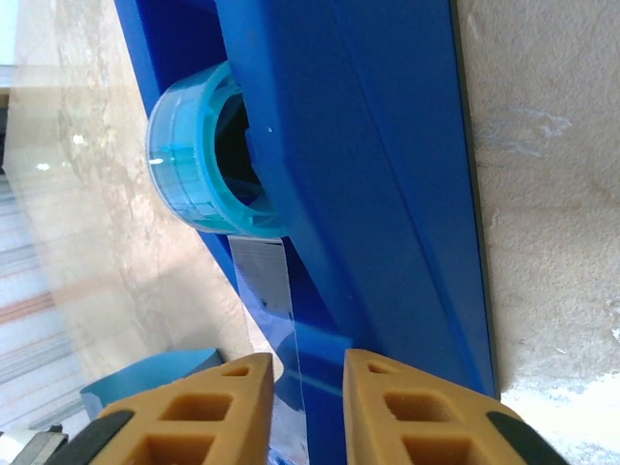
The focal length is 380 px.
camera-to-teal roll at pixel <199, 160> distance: 6.9 cm.
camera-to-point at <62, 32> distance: 31.7 cm.
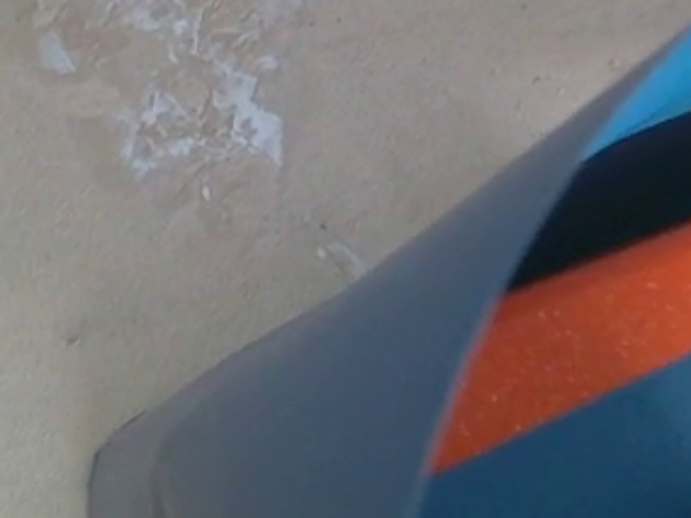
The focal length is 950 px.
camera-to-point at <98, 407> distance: 22.6 cm.
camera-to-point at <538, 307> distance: 9.3 cm.
